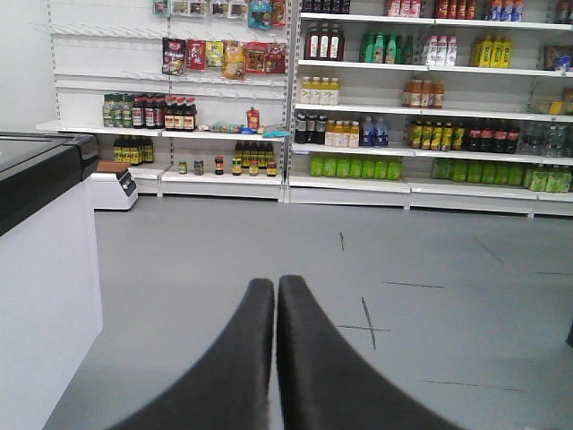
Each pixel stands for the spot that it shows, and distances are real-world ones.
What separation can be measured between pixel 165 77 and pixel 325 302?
2200 millimetres

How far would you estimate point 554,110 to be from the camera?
312.9cm

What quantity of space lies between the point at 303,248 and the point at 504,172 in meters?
1.84

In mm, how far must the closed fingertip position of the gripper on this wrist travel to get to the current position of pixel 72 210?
909

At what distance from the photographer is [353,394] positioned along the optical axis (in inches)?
2.65

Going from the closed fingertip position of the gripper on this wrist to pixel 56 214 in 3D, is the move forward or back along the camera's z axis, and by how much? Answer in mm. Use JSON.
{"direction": "forward", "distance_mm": 731}

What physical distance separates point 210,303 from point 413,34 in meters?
2.43

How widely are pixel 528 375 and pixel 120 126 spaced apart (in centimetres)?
284.8

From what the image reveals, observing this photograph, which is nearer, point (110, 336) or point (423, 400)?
point (423, 400)

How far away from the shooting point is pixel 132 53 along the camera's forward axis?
10.830ft

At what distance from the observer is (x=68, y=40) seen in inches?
129.35

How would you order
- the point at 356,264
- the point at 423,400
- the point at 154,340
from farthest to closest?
the point at 356,264, the point at 154,340, the point at 423,400

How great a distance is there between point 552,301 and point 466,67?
163.9cm

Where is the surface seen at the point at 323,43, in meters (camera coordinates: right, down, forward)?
(0.315, -1.019, 2.984)

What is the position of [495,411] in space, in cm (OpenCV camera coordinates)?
(67.0, 66.2, 137.2)

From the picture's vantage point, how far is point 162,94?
132.03 inches

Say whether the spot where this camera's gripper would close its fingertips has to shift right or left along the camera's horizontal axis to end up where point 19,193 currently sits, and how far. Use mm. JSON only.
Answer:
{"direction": "left", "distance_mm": 399}

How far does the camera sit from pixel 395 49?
9.801ft

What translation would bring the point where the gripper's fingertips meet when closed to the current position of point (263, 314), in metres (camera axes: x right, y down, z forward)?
(-0.003, -0.005, -0.026)

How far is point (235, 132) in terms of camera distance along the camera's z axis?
3.20 meters

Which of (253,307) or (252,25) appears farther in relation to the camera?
(252,25)

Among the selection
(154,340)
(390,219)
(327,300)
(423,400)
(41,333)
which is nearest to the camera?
(41,333)

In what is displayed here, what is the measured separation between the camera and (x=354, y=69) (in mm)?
3276

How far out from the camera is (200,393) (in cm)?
6.7

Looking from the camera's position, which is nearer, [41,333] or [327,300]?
[41,333]

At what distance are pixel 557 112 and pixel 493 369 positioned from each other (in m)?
2.31

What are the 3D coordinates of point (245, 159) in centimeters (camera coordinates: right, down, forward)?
(-23.5, -27.9, 338.1)
